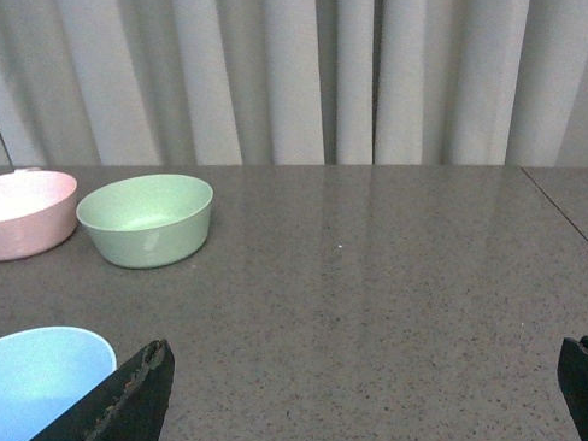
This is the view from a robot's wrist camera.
How far must the arm move sideways so the gripper is aligned with the round pink bowl at pixel (36, 215) in m? Count left as positive.

0.249

The green bowl at pixel (153, 233): how far in front of the fingers, along the direction the hand points in m?

0.260

How much distance separates the camera from the round pink bowl at pixel (36, 215) in m?

0.412

With respect to the gripper, is the green bowl at pixel (153, 233) located on the left or on the right?

left

